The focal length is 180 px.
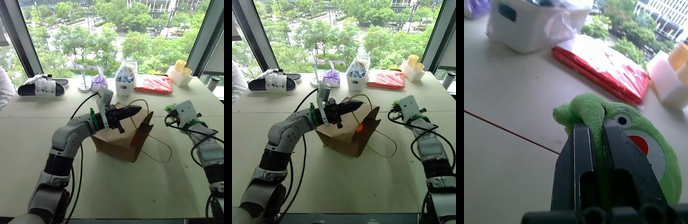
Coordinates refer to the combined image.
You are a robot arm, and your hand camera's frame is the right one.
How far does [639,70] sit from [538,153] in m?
0.418

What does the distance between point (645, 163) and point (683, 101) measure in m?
0.509

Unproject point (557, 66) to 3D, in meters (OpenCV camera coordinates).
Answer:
(-0.038, -0.092, 0.366)

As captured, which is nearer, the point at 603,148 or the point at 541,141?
the point at 603,148

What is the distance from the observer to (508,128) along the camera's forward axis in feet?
0.671

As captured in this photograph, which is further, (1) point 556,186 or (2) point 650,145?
(2) point 650,145

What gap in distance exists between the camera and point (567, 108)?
4.50 inches

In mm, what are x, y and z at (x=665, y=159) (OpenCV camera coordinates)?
(53, 28, 109)

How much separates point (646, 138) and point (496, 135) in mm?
150

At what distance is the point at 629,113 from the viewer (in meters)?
0.114

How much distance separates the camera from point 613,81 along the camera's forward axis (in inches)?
15.09

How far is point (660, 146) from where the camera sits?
0.112 meters

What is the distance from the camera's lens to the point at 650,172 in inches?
2.47

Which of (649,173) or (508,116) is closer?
(649,173)

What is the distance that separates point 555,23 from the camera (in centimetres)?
41.4

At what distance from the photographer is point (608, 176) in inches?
2.60

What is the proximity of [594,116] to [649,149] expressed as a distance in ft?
0.132
